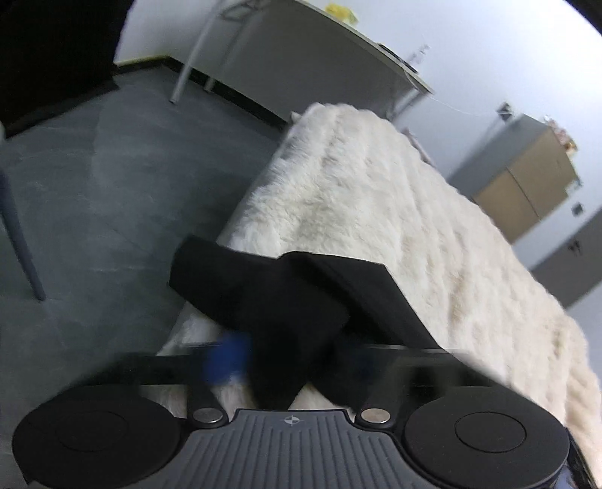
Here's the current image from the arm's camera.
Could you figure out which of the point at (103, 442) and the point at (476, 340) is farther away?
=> point at (476, 340)
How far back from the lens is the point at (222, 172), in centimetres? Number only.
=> 102.7
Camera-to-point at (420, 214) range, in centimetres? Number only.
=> 37.4
